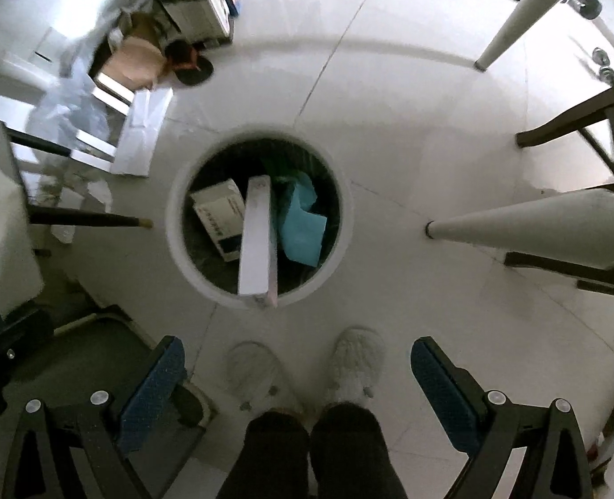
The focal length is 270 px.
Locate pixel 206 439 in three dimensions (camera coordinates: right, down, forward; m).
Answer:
(-0.286, 0.548, 0.620)

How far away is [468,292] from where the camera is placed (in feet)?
1.920

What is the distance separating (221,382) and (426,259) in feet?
1.906

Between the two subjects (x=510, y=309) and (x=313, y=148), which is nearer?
(x=313, y=148)

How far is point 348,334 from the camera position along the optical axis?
59.2 cm

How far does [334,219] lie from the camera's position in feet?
1.171

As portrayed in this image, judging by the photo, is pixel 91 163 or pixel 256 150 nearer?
pixel 256 150

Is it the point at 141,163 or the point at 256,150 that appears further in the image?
the point at 141,163

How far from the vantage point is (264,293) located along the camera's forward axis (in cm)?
30.1

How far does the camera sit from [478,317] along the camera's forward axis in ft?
1.918

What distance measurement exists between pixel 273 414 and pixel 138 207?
0.603 m

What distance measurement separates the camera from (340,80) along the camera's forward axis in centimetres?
59.0

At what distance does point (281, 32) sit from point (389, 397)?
1022 millimetres

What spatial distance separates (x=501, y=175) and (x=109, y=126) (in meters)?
1.090

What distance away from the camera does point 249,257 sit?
326 millimetres

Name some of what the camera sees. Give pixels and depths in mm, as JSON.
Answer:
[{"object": "round white trash bin", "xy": [174, 230], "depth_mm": 347}, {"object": "smaller white box", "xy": [217, 214], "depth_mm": 385}, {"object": "long white carton", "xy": [257, 243], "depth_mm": 336}]

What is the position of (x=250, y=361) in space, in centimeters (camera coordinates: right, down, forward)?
(-12.5, 25.0, 57.3)

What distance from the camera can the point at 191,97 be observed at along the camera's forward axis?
61.2cm
